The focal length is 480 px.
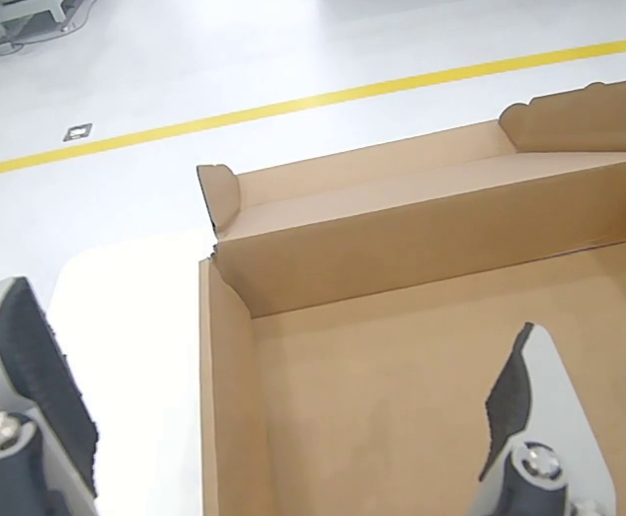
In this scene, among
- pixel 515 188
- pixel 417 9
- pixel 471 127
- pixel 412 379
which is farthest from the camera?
pixel 417 9

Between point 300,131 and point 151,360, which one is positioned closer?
point 151,360

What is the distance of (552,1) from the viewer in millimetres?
2540

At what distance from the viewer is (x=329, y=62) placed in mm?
2358

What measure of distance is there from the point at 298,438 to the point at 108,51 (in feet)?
10.608

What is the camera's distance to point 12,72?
2.947 m

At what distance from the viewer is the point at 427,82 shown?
6.916 ft

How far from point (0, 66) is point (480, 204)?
3.747 metres

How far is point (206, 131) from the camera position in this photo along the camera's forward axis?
2.061 metres

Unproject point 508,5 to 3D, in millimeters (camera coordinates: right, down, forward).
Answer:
(994, -1283, 2558)

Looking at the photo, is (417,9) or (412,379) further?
(417,9)

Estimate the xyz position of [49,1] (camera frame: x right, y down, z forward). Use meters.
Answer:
(-1.796, -1.764, 3.178)

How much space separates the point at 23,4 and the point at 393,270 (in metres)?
3.940

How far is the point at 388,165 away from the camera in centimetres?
54.3

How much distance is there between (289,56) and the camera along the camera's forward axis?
2.467 meters

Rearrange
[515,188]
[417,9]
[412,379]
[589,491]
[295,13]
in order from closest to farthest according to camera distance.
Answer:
[589,491]
[412,379]
[515,188]
[417,9]
[295,13]

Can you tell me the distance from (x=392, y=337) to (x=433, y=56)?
7.274 ft

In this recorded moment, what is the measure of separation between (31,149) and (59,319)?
2216mm

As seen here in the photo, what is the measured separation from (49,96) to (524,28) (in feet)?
8.134

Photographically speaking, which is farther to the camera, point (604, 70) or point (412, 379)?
point (604, 70)

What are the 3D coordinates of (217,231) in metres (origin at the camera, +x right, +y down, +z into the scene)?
(-0.068, -0.019, 0.335)

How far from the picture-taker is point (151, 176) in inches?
74.09

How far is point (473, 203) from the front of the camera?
1.093 feet
